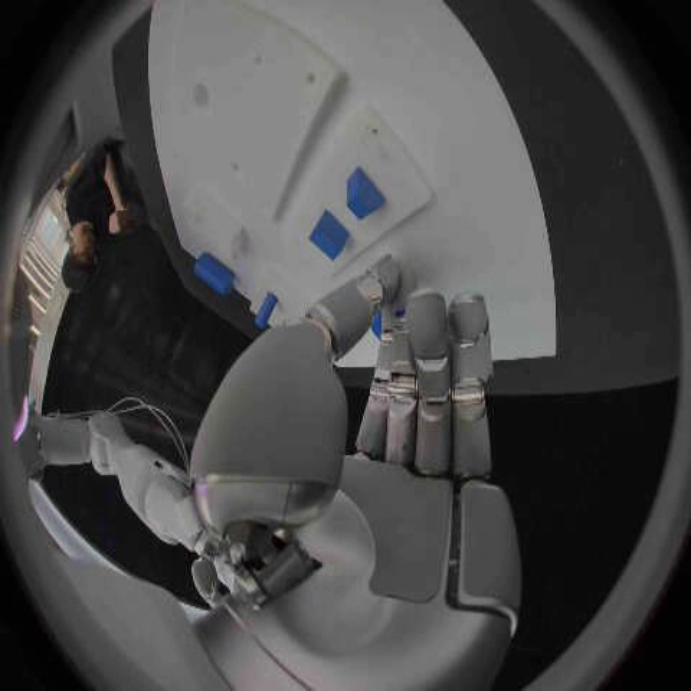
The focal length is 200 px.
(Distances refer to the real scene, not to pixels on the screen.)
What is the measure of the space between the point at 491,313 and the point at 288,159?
0.546 ft

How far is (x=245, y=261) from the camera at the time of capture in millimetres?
216

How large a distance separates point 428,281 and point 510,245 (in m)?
0.062

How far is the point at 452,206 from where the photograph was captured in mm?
87

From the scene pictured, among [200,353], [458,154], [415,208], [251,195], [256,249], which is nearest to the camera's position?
[458,154]

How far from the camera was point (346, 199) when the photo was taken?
102 mm

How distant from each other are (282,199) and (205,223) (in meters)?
0.136

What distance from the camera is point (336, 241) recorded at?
11.3 cm

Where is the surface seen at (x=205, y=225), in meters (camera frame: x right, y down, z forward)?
(-0.168, -0.113, 0.178)

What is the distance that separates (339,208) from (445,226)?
0.064m

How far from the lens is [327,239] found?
0.110 metres

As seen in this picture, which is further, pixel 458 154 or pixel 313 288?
pixel 313 288

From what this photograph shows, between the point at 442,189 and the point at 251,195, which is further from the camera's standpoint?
the point at 251,195

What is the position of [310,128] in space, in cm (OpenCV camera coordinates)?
(-1.8, -8.3, 7.2)

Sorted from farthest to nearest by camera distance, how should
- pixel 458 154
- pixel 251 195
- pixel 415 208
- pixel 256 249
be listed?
pixel 256 249 → pixel 251 195 → pixel 415 208 → pixel 458 154

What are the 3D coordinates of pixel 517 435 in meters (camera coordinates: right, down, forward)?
(0.231, 0.099, 0.198)

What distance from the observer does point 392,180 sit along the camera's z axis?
8.4cm

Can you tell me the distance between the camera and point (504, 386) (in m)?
0.224

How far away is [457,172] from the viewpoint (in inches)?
2.86

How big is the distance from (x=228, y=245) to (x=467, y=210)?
9.46 inches

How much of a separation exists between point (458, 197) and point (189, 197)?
24.2cm

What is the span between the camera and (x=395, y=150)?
7.2 centimetres

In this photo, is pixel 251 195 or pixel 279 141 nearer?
pixel 279 141
